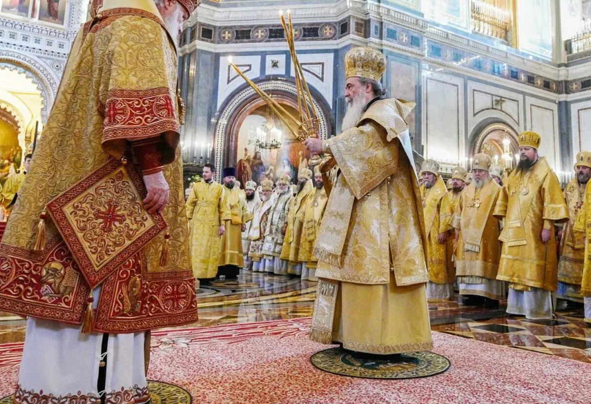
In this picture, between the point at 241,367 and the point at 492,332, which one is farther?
the point at 492,332

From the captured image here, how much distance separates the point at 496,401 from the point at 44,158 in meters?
2.16

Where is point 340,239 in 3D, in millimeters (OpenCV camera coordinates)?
(263, 209, 3069)

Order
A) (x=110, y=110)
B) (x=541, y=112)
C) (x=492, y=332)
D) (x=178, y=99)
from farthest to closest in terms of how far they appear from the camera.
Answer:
(x=541, y=112) > (x=492, y=332) > (x=178, y=99) > (x=110, y=110)

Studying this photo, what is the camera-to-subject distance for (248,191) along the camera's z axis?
10653 millimetres

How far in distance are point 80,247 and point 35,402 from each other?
22.7 inches

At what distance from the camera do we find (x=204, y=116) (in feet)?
38.0

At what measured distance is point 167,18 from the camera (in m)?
2.39

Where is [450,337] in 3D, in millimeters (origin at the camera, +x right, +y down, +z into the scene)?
(1165, 1001, 4015)

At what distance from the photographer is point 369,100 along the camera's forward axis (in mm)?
3305

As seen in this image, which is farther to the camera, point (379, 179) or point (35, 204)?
point (379, 179)

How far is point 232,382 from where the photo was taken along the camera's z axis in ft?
8.79

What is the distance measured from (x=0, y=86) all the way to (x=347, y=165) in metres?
21.4

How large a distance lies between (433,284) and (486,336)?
302 centimetres

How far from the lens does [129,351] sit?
83.7 inches

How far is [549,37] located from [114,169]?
16.0 meters

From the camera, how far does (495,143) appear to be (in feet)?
44.8

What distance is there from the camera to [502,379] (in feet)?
9.15

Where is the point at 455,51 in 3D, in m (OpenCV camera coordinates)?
(3.94, -3.70, 12.58)

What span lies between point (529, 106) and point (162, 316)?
46.4 ft

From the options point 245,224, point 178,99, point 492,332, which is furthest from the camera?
point 245,224

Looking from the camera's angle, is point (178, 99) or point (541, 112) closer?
point (178, 99)

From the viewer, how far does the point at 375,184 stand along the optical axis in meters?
3.06
